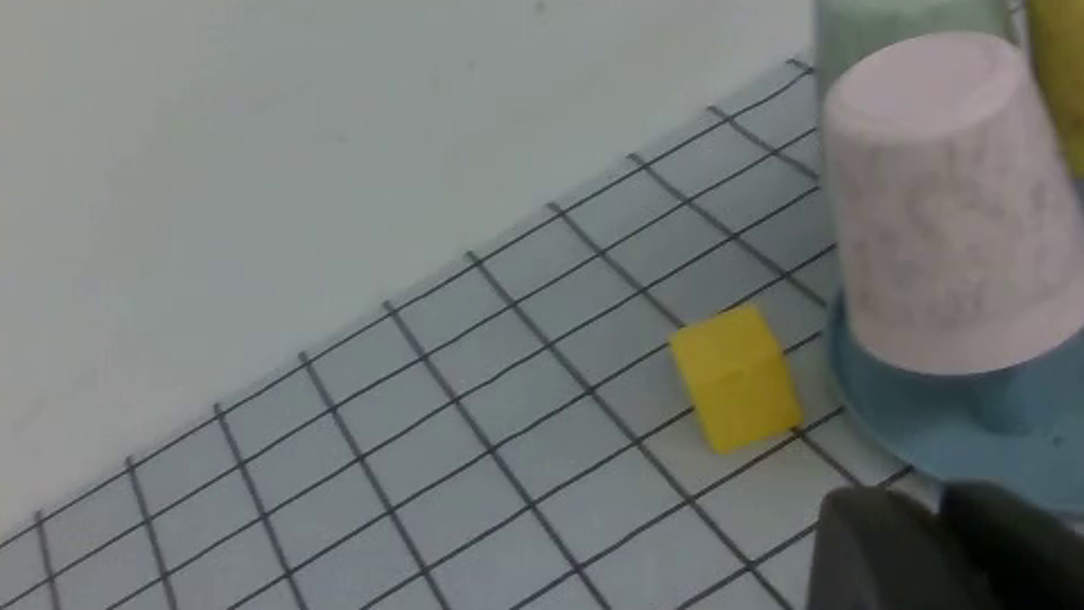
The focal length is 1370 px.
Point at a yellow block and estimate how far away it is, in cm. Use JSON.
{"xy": [732, 364], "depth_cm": 54.9}
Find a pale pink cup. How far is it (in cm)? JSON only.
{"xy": [967, 256], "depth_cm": 43.4}
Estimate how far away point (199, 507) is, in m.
0.679
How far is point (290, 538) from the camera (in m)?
0.633
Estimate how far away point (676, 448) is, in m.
0.579
